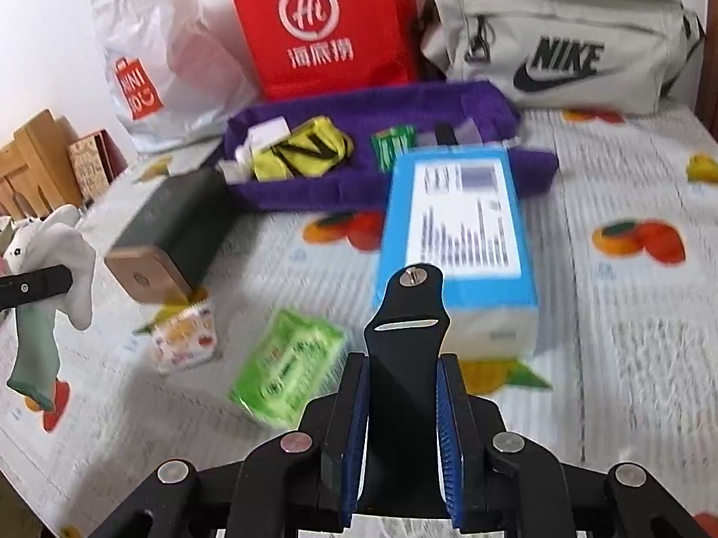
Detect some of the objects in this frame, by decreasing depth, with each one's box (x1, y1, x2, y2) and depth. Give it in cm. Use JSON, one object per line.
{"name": "small snack packet", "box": [371, 125, 416, 173], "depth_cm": 42.5}
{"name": "yellow and black packet", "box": [254, 116, 353, 181], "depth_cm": 42.5}
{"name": "purple fabric basket", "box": [221, 82, 558, 211], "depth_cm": 34.7}
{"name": "dark rectangular case", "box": [105, 167, 241, 304], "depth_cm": 28.5}
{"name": "small snack packet", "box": [150, 299, 217, 372], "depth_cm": 28.4}
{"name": "blue and white box", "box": [375, 147, 539, 359], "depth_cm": 25.5}
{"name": "small snack packet", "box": [229, 309, 347, 431], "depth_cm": 23.3}

